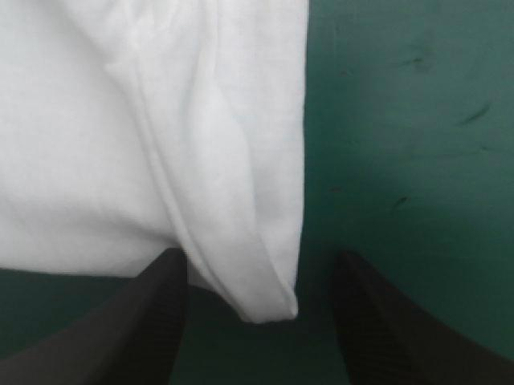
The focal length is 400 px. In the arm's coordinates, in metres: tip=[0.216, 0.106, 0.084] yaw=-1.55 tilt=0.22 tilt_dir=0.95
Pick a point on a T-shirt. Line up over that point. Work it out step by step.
T-shirt: pixel (265, 297)
Where the gripper would land: (260, 278)
Error right in the image ≈ 0.003 m
Error up in the image ≈ -0.003 m
Image right, in the arm's axes = (cos(yaw), sin(yaw)) = (cos(-1.55), sin(-1.55)) = (0.021, -1.000)
Image up, in the arm's axes = (-sin(yaw), cos(yaw)) = (1.000, 0.021)
Move = error right × image right + error up × image up = 0.003 × (0.021, -1.000) + (-0.003) × (1.000, 0.021) = (-0.003, -0.003) m
Target = tip + move = (0.216, 0.106) + (-0.003, -0.003) = (0.213, 0.103) m
Length of the move = √((-0.003)² + (-0.003)²) = 0.004 m
Lined up before moving (within 0.02 m)? 0.004 < 0.02, so yes
